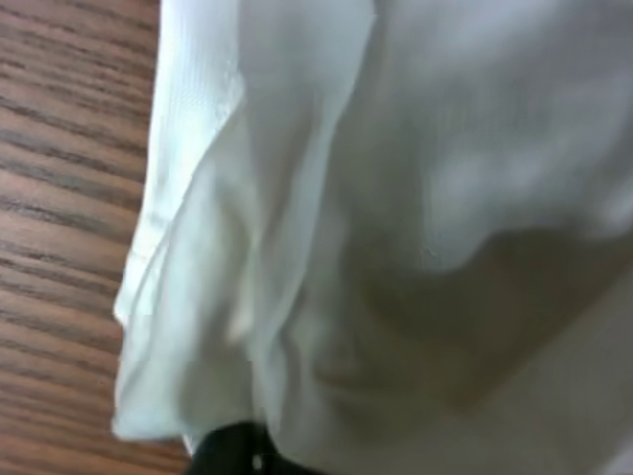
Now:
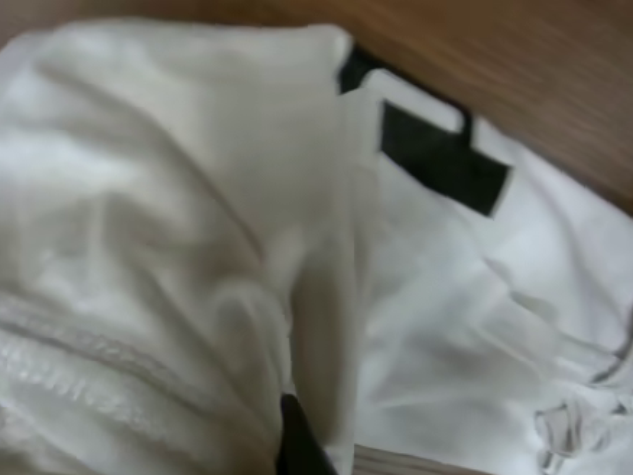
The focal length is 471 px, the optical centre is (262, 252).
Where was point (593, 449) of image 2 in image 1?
out of view
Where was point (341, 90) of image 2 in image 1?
out of view
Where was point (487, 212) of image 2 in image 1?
out of view
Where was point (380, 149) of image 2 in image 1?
out of view
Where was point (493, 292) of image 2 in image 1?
out of view
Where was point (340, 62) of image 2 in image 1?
out of view
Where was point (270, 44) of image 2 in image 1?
out of view
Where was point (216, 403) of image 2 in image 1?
moved
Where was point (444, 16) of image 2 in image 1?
out of view
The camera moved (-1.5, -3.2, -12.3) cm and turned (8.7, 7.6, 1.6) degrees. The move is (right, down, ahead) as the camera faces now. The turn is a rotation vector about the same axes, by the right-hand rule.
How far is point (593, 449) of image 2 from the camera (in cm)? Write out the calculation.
In image 1: out of view, so can't triangulate
Depth ≈ 28.1 cm
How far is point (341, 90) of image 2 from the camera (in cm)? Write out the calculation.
In image 1: out of view, so can't triangulate
Depth ≈ 17.3 cm
